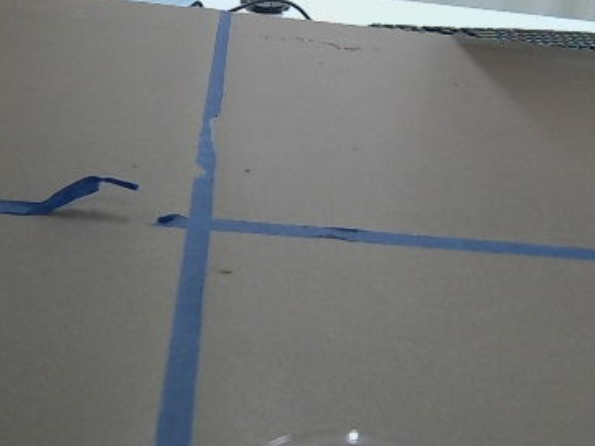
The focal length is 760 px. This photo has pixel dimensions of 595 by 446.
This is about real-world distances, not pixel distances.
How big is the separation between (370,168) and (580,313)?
0.141m

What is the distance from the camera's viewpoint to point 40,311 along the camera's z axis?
0.849ft

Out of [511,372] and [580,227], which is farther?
[580,227]

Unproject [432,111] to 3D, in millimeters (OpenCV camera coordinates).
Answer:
(89, -74, 503)

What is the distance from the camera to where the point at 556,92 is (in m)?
0.580

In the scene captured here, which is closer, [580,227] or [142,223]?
[142,223]

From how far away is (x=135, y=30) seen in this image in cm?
58.8

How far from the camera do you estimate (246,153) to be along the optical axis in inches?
15.81

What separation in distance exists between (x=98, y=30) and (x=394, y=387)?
0.424 meters

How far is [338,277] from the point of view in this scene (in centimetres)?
30.3

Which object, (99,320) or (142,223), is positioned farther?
(142,223)

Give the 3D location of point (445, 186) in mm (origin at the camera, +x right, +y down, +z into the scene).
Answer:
(77, -19, 395)

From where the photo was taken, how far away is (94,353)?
0.799 ft

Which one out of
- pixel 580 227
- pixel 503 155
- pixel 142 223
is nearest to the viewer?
pixel 142 223

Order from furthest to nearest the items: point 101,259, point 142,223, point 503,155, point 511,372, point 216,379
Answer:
point 503,155 → point 142,223 → point 101,259 → point 511,372 → point 216,379

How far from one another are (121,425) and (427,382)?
9.9cm

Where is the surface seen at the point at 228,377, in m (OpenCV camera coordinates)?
(-0.022, 0.048, 0.242)

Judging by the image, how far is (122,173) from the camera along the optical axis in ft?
1.183

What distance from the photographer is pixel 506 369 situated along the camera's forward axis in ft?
0.870

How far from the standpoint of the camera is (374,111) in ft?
1.601

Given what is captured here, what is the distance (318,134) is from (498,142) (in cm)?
11.4

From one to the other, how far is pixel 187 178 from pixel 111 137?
0.060 m

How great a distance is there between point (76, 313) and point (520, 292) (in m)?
0.172
